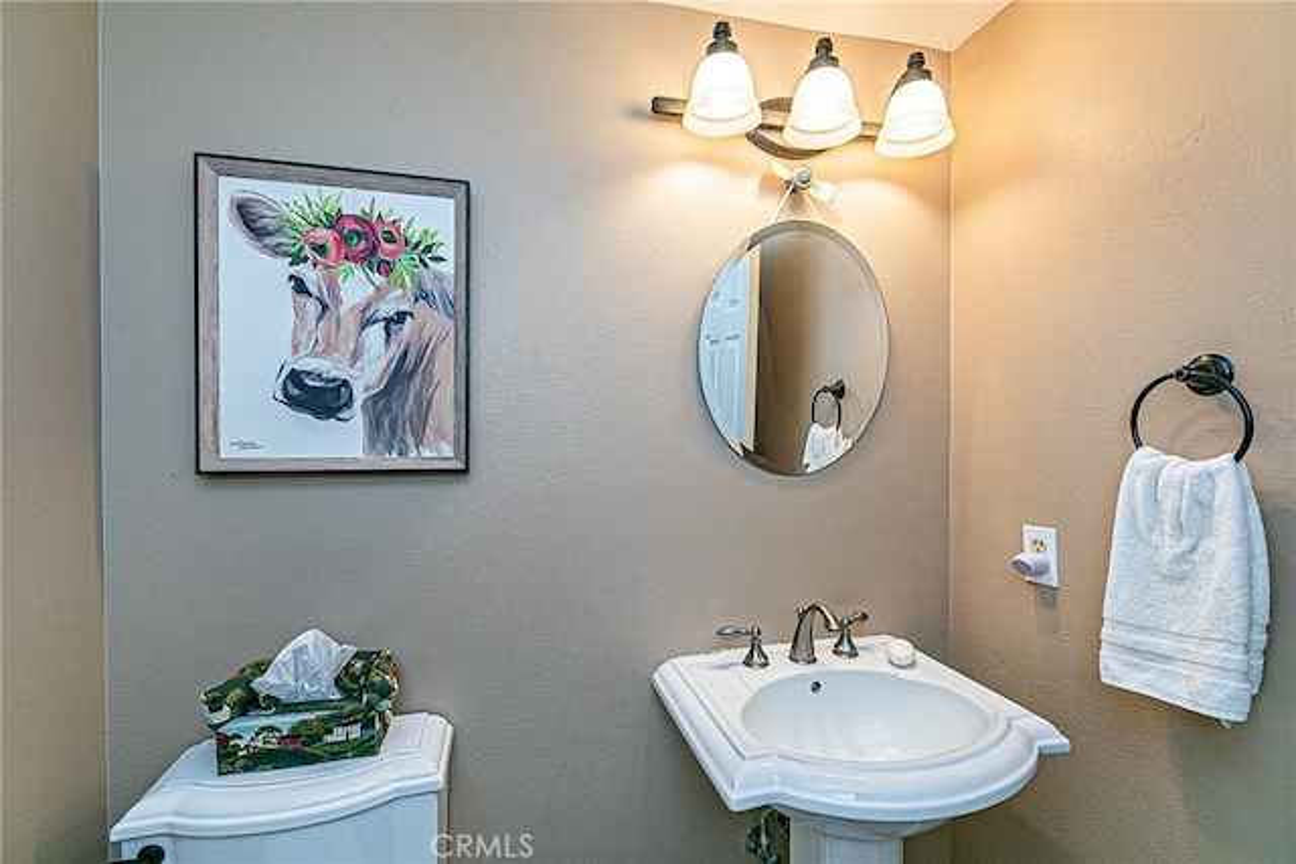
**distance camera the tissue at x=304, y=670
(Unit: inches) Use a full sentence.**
The range from the camera to the tissue at x=304, y=670 is 44.1 inches.

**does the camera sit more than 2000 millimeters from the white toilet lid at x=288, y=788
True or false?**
False

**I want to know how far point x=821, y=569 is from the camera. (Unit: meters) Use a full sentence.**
The z-distance from the camera to point x=821, y=569 is 1.437 meters.

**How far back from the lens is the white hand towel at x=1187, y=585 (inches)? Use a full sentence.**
The z-distance from the camera to the white hand towel at x=1187, y=585 is 39.1 inches.

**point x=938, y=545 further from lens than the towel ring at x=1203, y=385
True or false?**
True

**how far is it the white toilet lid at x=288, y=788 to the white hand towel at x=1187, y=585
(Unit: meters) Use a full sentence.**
The segment joining the white toilet lid at x=288, y=788 and the white hand towel at x=1187, y=585 has a length of 1.231 meters.

